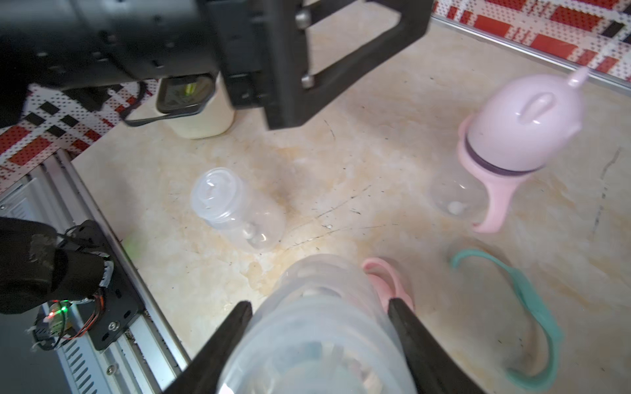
(1) Let me know the depth of the spot at (476, 48).
A. 23.2cm B. 80.0cm C. 43.1cm
Solution: C
(2) What is the depth value of the spot at (295, 31)?
A. 14.2cm B. 8.6cm
Solution: B
(3) How far is the spot at (476, 48) from the spot at (347, 208)?
A. 39.9cm B. 23.9cm C. 66.6cm
Solution: A
(4) How far is it from the spot at (410, 191) over to the spot at (295, 31)?
A. 30.0cm B. 50.5cm
Solution: A
(5) What distance separates the spot at (175, 322) from the spot at (136, 80)?
A. 30.7cm B. 64.2cm
Solution: A
(6) Depth estimate for the spot at (175, 322), please.
A. 10.8cm B. 30.8cm C. 18.2cm D. 6.4cm
Solution: B
(7) So which is further, the spot at (136, 80) or the spot at (410, 191)?
A. the spot at (136, 80) B. the spot at (410, 191)
Solution: B
(8) what depth is the spot at (347, 208) at
A. 21.0cm B. 34.1cm
Solution: B
